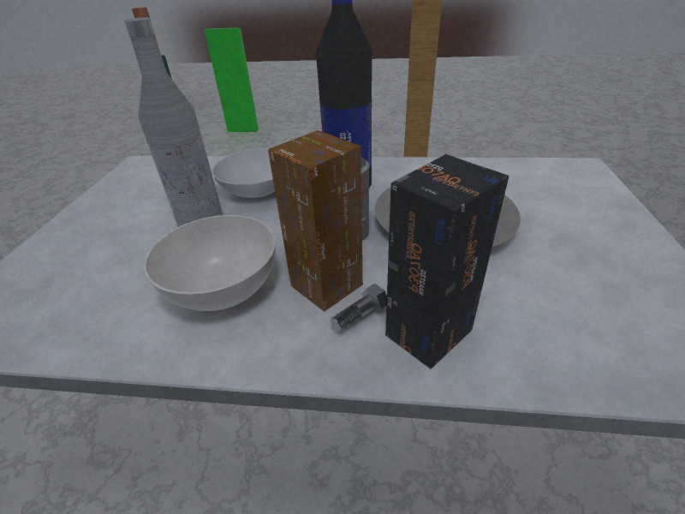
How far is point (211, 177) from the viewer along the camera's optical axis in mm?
624

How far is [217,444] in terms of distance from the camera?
1.10 m

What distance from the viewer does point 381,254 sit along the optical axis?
23.10 inches

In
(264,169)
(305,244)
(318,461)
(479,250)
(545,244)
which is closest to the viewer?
(479,250)

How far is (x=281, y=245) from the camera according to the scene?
0.62 metres

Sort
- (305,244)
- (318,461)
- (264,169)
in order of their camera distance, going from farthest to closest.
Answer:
(318,461) → (264,169) → (305,244)

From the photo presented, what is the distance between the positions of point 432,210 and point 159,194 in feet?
2.04

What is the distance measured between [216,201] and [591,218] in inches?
23.91

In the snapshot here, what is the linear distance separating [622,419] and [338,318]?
0.30 meters

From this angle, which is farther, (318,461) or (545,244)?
(318,461)

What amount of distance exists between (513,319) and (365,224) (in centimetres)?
24.3

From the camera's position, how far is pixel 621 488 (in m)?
0.97

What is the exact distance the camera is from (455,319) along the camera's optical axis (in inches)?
16.21

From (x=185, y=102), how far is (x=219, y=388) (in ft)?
1.27

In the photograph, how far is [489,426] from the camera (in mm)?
1103

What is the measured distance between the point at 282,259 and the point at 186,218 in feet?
0.58

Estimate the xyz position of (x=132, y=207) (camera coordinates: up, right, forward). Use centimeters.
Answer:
(9.0, -38.6, 72.8)

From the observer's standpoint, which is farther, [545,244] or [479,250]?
[545,244]

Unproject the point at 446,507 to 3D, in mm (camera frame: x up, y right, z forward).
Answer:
(-601, 250, 951)

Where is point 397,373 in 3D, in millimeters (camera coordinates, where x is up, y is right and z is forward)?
(-125, 59, 426)

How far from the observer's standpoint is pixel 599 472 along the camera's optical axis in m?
1.00

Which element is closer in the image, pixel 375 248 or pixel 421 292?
pixel 421 292

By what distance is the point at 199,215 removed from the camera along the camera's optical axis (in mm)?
629
